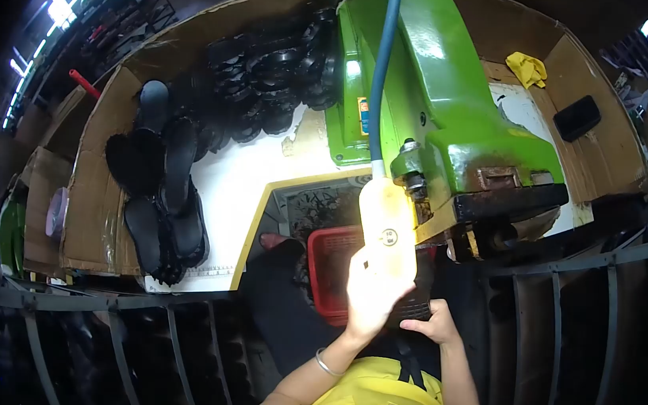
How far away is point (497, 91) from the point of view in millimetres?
512

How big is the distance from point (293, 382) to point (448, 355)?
284 mm

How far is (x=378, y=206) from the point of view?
153 millimetres

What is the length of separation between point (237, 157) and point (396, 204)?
0.45 meters

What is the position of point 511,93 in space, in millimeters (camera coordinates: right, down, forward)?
(542, -344, 511)

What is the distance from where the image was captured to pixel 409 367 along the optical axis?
382mm

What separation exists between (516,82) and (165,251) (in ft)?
3.42

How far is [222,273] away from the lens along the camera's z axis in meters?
0.44

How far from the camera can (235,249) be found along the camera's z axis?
45.4cm

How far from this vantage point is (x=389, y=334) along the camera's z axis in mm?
553

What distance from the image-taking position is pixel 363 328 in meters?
0.29

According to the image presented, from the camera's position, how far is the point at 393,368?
0.37 m

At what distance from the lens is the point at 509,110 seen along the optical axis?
0.49 meters

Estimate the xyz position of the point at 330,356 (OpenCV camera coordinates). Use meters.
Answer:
(0.005, 0.230, 0.313)

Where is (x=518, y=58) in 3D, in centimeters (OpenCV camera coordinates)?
(58.9, -47.7, 47.8)
